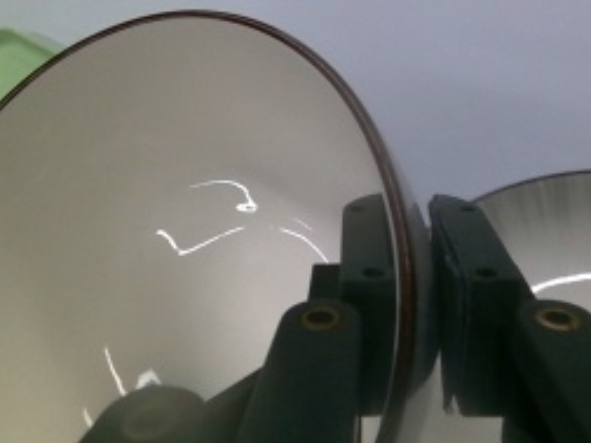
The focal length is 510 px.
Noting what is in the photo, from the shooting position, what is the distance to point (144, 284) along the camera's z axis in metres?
0.167

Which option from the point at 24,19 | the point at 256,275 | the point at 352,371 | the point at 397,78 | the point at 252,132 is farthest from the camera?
the point at 24,19

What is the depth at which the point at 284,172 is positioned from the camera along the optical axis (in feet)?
0.426

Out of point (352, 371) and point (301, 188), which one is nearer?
point (352, 371)

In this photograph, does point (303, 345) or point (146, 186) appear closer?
point (303, 345)

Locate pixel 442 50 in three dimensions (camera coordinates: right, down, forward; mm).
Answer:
(77, -90, 257)

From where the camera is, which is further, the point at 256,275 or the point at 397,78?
the point at 397,78

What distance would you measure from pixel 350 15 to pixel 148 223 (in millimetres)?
197

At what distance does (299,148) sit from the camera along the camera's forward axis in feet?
0.392

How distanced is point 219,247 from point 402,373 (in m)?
0.090

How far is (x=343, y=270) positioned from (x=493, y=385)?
2.7 cm

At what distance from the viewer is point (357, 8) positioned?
29.5cm

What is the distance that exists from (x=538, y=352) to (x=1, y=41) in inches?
18.70

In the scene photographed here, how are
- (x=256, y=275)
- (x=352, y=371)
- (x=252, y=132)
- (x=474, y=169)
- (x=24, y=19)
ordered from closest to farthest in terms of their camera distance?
(x=352, y=371)
(x=252, y=132)
(x=256, y=275)
(x=474, y=169)
(x=24, y=19)

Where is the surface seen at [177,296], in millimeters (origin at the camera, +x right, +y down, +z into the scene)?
(-35, 23, 162)

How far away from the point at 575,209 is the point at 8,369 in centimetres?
18.6

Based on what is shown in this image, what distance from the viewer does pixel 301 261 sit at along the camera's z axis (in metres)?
0.141

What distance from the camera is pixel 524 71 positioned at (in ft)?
0.758

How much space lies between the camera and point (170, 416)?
5.6 centimetres

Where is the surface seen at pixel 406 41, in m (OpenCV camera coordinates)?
(0.061, -0.098, 0.269)

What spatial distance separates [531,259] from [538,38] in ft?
0.404

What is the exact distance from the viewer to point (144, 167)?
0.498 ft

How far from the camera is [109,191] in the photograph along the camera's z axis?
0.161m
